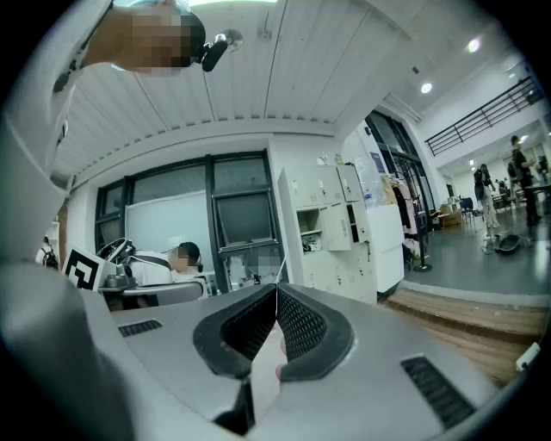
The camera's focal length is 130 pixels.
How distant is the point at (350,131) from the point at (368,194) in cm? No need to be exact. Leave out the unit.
130
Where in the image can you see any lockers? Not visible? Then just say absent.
(366,242)
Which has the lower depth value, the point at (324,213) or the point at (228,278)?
point at (324,213)
